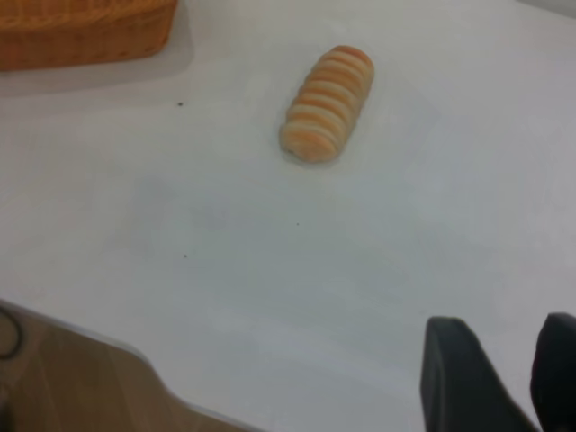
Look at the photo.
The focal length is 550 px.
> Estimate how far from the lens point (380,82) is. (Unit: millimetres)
592 mm
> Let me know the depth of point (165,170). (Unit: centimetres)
50.6 cm
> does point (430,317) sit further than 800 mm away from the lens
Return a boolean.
false
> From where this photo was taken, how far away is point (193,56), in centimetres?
58.4 cm
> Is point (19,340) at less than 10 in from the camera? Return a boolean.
false
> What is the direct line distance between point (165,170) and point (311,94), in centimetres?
15.6 cm
